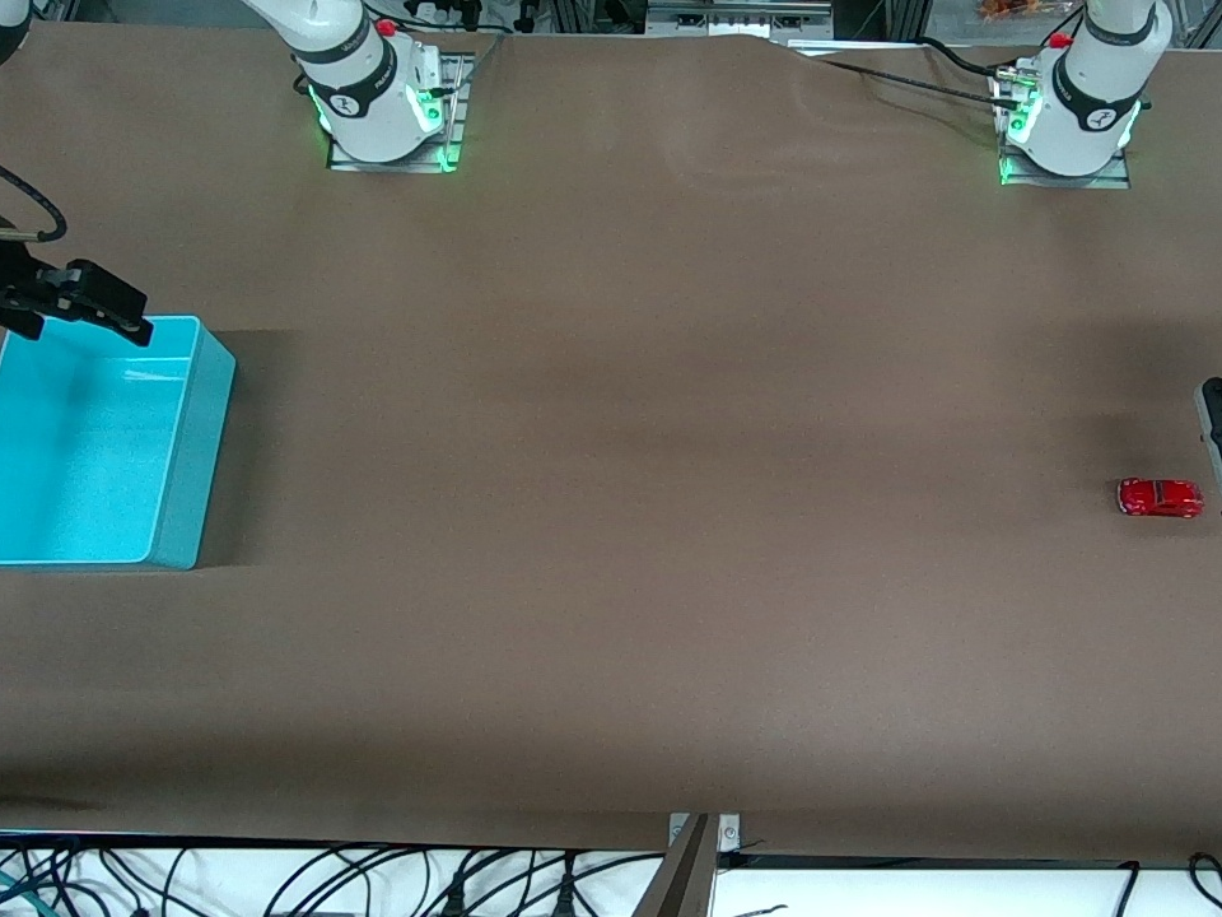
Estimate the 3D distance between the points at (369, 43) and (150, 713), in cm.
89.6
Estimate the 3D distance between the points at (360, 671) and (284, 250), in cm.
62.7
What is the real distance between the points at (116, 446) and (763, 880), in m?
1.003
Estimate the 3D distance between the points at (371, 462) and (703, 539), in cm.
45.5
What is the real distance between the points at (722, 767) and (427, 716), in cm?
36.0
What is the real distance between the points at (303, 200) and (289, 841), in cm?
87.7
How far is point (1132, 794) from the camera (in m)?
0.973
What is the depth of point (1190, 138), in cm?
126.6
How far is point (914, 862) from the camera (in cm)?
95.5
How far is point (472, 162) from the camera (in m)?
1.253
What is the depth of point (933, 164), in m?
1.247
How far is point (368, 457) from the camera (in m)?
1.107
